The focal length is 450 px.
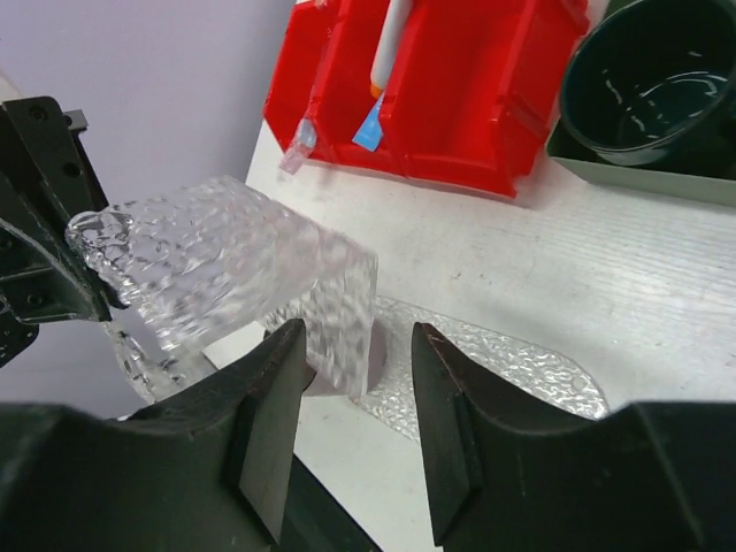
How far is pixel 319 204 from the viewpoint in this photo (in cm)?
58.7

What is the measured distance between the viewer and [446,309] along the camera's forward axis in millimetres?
412

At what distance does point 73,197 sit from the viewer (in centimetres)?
20.8

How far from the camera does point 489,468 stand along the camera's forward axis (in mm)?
61

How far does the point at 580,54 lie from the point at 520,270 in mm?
162

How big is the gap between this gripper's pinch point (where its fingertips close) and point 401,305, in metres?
0.305

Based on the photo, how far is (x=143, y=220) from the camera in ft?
0.622

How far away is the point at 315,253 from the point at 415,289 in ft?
0.859

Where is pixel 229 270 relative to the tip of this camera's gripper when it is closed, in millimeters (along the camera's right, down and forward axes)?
(-50, -20, 28)

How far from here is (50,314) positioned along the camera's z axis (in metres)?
0.208

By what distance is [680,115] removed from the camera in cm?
29.1

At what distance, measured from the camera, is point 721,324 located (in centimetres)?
26.4

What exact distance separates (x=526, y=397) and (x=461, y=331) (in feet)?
1.040

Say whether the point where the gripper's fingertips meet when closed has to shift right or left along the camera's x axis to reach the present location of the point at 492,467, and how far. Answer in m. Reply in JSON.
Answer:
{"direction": "right", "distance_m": 0.020}

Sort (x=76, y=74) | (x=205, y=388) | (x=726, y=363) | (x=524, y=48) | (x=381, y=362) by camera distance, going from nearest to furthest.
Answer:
(x=205, y=388)
(x=726, y=363)
(x=524, y=48)
(x=381, y=362)
(x=76, y=74)

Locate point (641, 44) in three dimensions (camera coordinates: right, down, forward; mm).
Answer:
(163, -137, 265)

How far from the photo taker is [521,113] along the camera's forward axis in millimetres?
328

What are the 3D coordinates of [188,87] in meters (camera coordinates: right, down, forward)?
(-0.286, -0.300, 0.724)

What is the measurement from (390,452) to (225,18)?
0.703m

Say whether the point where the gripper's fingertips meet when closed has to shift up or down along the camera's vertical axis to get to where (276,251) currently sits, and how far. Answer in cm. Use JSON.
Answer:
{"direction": "up", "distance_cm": 2.8}

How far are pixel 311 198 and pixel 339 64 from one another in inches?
6.97

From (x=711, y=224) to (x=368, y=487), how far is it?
1.186 feet

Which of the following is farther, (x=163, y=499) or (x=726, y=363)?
(x=726, y=363)

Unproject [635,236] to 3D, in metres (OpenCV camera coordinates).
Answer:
(0.184, -0.026, 0.306)

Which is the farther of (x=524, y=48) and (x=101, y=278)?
(x=524, y=48)

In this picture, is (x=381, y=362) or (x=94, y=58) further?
(x=94, y=58)

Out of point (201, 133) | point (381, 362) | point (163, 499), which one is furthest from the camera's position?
point (201, 133)
